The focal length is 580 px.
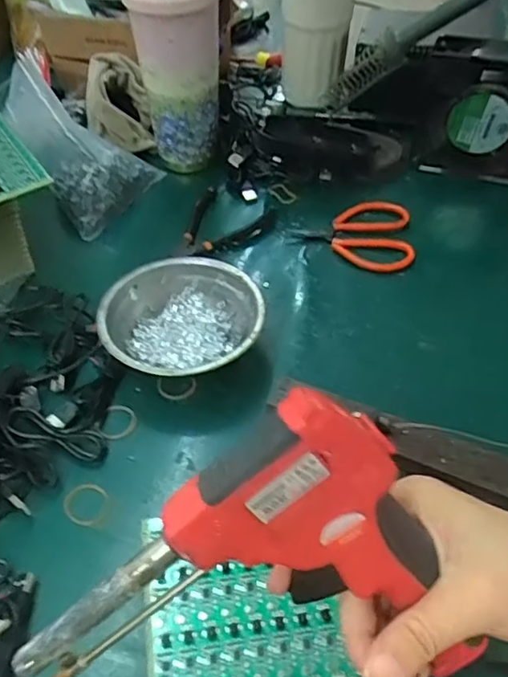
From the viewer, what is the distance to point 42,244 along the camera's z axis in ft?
2.04

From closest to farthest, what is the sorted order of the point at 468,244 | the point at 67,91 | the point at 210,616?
the point at 210,616
the point at 468,244
the point at 67,91

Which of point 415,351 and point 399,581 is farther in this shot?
point 415,351

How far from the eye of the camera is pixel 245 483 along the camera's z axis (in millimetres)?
215

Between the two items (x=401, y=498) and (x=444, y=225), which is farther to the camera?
(x=444, y=225)

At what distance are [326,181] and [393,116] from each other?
102 mm

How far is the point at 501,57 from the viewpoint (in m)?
0.54

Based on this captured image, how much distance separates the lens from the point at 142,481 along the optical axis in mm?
400

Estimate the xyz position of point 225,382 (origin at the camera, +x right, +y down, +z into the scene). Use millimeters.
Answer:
(-23, 36, 464)

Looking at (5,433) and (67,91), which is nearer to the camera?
(5,433)

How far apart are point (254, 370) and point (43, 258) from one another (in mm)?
300

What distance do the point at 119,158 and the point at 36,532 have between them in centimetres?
38.3

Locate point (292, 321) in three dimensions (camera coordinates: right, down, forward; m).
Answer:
(0.033, -0.013, 0.501)

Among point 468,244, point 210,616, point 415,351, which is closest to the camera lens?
point 210,616

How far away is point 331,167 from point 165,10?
0.697 feet

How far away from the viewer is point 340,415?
0.22m

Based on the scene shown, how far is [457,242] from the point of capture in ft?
2.00

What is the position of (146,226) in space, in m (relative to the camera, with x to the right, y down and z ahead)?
(-0.121, -0.125, 0.664)

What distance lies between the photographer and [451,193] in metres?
0.62

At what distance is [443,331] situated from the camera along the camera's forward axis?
1.612ft

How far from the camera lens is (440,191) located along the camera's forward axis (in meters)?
0.62

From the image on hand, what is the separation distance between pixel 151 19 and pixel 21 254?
235 mm

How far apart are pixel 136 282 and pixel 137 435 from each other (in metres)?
0.13
